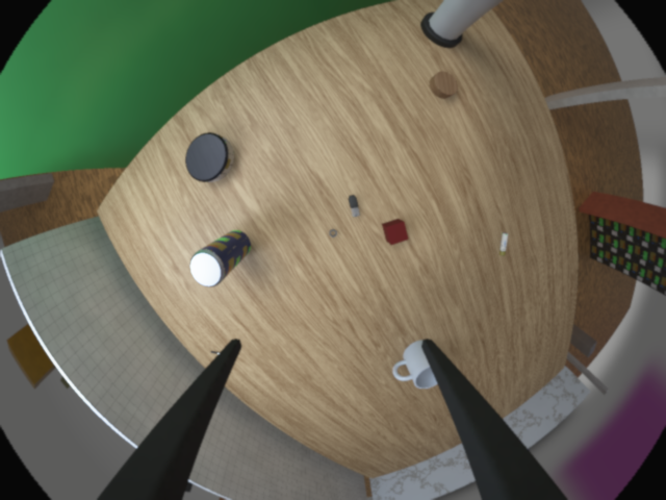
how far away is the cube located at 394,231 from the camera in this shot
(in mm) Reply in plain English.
In this image, the depth of the cube located at 394,231 is roughly 376 mm.
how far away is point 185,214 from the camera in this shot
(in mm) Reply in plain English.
In this image, the depth of point 185,214 is roughly 381 mm.
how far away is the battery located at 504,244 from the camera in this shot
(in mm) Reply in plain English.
In this image, the depth of the battery located at 504,244 is roughly 415 mm.
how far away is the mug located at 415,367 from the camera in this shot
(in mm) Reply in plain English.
In this image, the depth of the mug located at 415,367 is roughly 426 mm.
